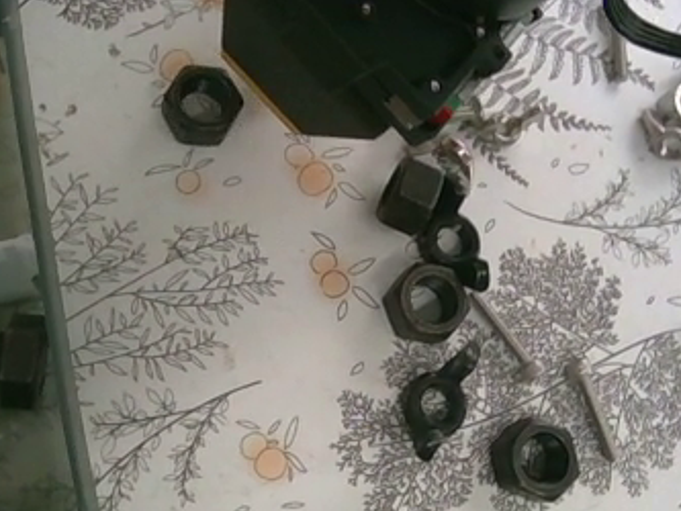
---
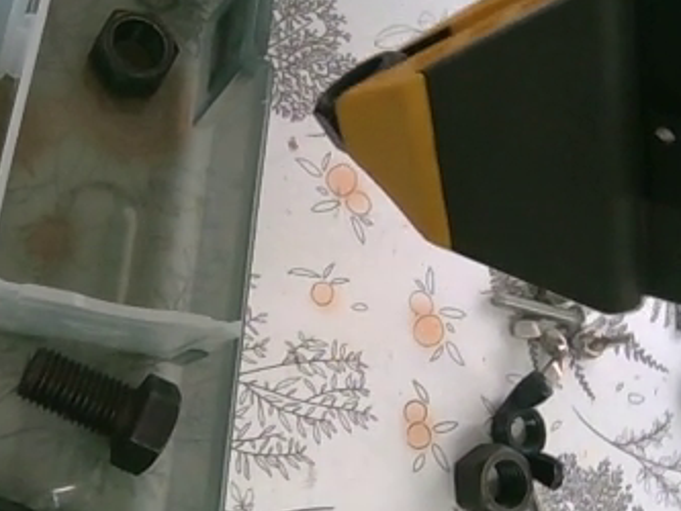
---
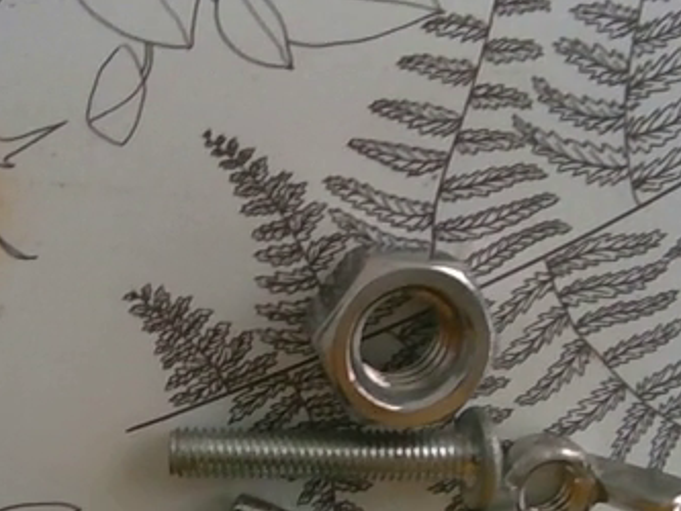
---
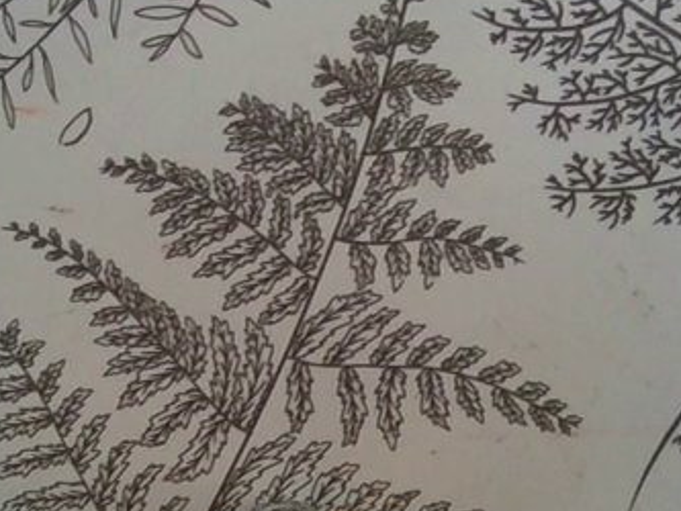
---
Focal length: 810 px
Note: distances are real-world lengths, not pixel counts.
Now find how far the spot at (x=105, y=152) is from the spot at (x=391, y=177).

0.033 m

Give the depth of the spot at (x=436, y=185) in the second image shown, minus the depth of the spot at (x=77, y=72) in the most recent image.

0.066 m

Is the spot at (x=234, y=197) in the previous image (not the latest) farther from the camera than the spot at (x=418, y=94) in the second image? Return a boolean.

false

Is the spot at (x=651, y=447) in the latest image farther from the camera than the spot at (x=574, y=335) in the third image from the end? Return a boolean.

false

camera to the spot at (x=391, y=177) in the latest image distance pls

0.093 m

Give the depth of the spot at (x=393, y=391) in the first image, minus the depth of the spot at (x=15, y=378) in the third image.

0.176 m

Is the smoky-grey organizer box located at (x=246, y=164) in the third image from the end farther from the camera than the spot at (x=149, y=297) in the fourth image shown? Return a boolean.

true

